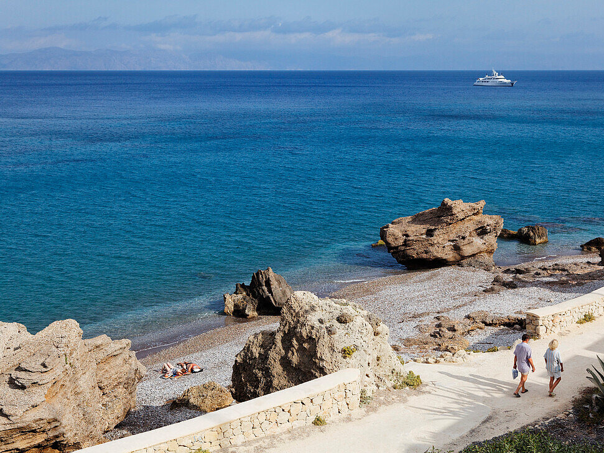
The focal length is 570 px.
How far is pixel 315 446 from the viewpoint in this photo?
1076 centimetres

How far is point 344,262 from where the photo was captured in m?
34.0

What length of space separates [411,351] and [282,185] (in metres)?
33.9

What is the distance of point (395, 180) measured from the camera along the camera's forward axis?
53.6m

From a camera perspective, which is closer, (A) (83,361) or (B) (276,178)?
(A) (83,361)

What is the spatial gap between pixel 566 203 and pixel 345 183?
18.9 meters

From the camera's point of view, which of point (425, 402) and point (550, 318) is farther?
point (550, 318)

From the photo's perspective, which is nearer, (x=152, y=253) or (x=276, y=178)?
(x=152, y=253)

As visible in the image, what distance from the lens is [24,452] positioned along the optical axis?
1176cm

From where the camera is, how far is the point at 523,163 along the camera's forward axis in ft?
199

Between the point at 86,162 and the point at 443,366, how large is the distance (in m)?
53.2

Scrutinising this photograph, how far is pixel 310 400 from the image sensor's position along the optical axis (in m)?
11.4

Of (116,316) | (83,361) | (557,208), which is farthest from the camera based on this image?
(557,208)

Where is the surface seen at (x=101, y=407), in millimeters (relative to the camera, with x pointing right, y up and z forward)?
(-4749, -4289, 13586)

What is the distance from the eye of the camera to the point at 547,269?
29.6 metres

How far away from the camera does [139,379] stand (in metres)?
15.3

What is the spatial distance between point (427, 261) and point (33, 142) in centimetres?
5757

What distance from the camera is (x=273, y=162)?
62.6m

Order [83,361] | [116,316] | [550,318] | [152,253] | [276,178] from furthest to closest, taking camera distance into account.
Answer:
[276,178] > [152,253] > [116,316] > [550,318] > [83,361]

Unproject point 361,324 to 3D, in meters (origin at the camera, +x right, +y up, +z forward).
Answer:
(1.41, -2.31, 13.40)

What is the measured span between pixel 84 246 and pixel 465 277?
2300cm

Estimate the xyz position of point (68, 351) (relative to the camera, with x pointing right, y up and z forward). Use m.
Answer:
(-5.04, -2.70, 12.40)

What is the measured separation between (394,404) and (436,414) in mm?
951
